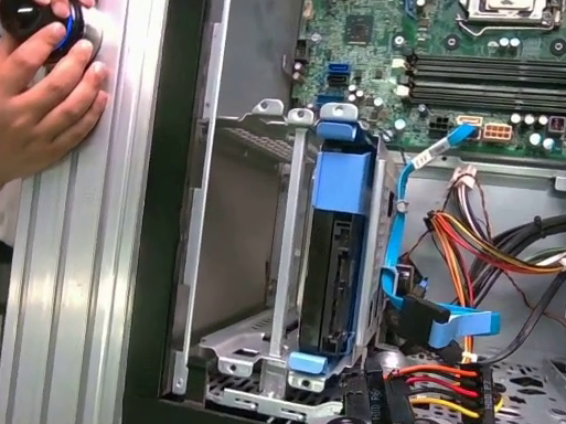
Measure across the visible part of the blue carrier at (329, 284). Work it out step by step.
Real span: about 11.2 cm
Edges: (319, 373), (348, 121)
Span in the image = sqrt((348 - 319)^2 + (373 - 121)^2) = 254 px
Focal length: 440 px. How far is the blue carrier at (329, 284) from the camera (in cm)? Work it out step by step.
Distance = focal length * real span / span in the image = 440 * 11.2 / 254 = 19.4 cm
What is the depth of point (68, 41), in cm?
38.7
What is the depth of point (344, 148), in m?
0.203
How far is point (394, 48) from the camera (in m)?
0.337
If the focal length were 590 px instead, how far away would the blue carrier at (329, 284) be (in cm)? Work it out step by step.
Distance = focal length * real span / span in the image = 590 * 11.2 / 254 = 26.0 cm
